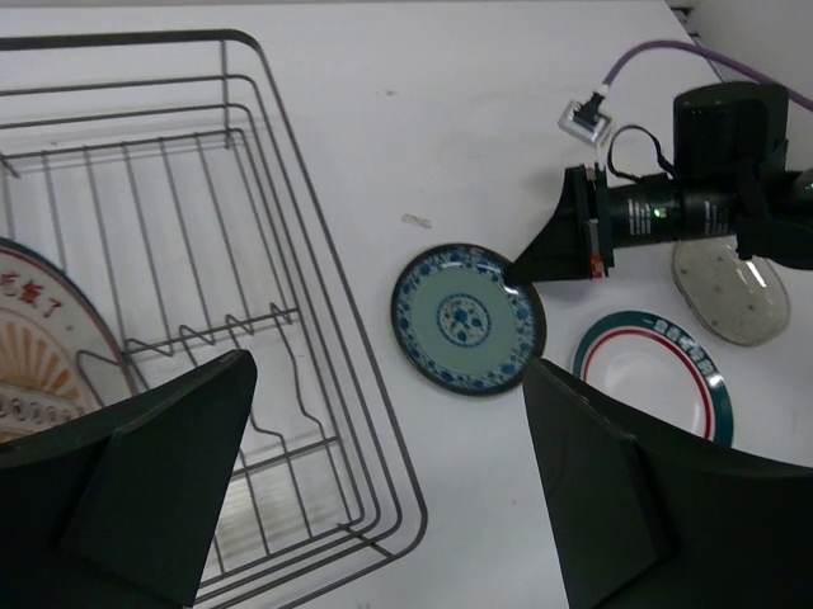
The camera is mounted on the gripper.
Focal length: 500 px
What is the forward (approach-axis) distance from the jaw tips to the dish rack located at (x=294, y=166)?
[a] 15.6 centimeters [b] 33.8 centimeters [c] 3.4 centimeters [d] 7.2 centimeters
b
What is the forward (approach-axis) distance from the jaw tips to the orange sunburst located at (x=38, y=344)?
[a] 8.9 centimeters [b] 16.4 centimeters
a
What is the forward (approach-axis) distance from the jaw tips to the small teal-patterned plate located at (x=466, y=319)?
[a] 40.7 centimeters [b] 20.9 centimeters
b
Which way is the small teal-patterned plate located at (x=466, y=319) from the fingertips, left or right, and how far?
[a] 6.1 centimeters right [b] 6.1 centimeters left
a
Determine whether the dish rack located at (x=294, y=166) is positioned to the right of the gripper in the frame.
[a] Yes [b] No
b
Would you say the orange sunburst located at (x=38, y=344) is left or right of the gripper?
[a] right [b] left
b
